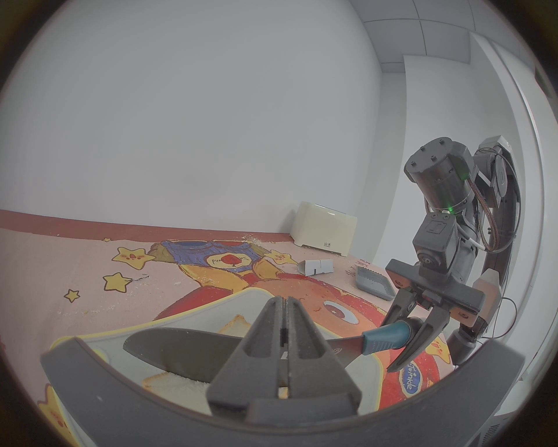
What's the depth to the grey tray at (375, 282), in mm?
Maybe 352 mm.
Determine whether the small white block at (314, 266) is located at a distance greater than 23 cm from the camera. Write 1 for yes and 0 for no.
1
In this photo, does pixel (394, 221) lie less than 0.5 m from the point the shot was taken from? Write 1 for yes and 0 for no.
0
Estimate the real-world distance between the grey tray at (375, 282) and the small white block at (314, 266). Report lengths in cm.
~20.2 cm
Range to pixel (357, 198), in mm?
About 1139 mm from the camera.
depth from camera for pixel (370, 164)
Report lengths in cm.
It's about 114.1 cm away.
